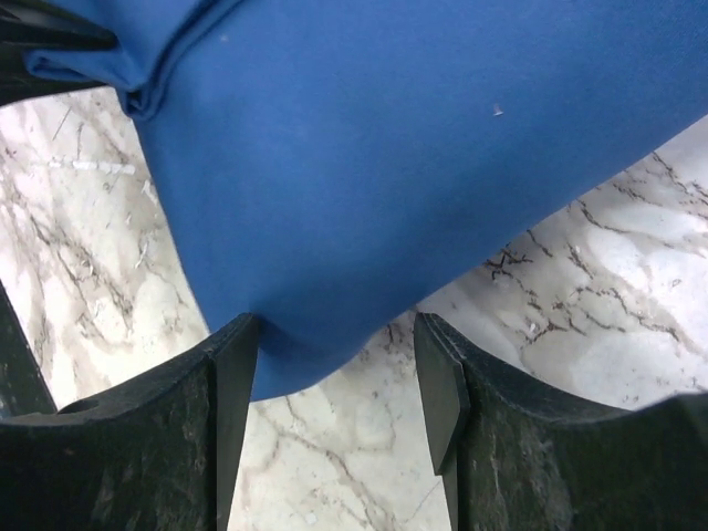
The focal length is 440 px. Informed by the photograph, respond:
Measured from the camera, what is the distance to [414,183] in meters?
0.135

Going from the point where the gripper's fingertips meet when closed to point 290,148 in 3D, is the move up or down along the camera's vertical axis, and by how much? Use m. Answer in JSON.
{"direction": "up", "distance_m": 0.059}

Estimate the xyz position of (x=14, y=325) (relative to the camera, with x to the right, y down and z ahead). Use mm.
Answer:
(-267, 46, 337)

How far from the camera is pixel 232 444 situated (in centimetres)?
11.2

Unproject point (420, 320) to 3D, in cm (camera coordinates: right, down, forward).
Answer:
(2.0, 1.6, 13.5)

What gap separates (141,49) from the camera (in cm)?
17.3

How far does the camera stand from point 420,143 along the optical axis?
132 mm

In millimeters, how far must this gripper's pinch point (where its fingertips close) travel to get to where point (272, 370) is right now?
40

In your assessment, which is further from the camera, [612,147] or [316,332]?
[316,332]

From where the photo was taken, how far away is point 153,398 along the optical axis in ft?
0.253

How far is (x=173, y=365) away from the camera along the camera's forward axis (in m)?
0.097

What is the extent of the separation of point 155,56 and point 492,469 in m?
0.183

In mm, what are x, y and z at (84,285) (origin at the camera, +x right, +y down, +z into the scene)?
(-187, 13, 297)

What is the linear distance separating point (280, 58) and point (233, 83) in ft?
0.070

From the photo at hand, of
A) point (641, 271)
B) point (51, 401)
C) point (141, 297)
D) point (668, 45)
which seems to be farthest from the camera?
point (51, 401)

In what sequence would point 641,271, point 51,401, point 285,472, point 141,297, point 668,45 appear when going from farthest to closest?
point 51,401 > point 141,297 > point 285,472 > point 641,271 > point 668,45

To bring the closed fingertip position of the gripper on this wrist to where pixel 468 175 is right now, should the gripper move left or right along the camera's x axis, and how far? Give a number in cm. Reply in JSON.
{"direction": "right", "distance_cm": 4.0}

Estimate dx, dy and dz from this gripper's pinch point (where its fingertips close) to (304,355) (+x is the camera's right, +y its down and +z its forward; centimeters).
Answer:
(-1.3, 1.5, 1.8)

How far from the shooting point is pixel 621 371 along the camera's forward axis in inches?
6.41

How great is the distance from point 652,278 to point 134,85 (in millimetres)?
217

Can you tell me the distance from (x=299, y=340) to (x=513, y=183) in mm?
93

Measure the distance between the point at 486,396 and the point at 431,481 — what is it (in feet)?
0.456

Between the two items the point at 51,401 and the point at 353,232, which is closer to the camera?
the point at 353,232

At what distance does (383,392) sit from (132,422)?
0.153 m

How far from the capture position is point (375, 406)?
20.7 cm

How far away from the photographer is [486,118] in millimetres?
124

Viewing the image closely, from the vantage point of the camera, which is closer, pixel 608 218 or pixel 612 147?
pixel 612 147
